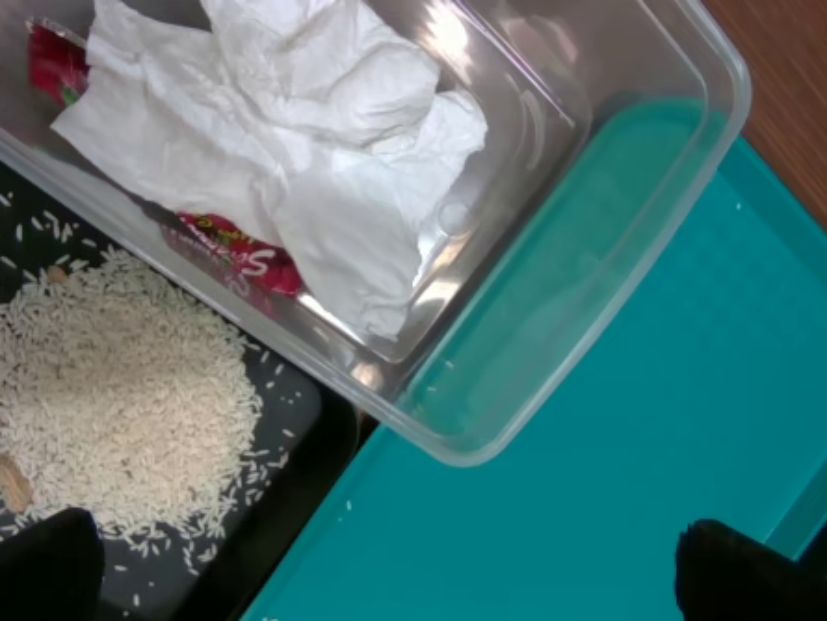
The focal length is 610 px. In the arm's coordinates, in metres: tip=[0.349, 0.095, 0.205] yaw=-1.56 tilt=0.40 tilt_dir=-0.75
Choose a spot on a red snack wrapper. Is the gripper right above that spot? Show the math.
Red snack wrapper: pixel (58, 67)
Where the gripper would land: (291, 367)
Gap right in the picture ~ -0.077 m
Gap up in the picture ~ 0.105 m
Picture right, in the arm's axes = (cos(yaw), sin(yaw)) = (cos(-1.56), sin(-1.56)) = (0.011, -1.000)
Picture up, in the arm's axes = (-sin(yaw), cos(yaw)) = (1.000, 0.011)
Move = gap right * picture right + gap up * picture up = -0.077 * (0.011, -1.000) + 0.105 * (1.000, 0.011) = (0.104, 0.078) m
Target = tip + move = (0.349, 0.095) + (0.104, 0.078) = (0.453, 0.173) m
Length of the move = sqrt(0.104**2 + 0.078**2) = 0.130 m
Lined up (within 0.02 m)? 0.130 >= 0.02, so no
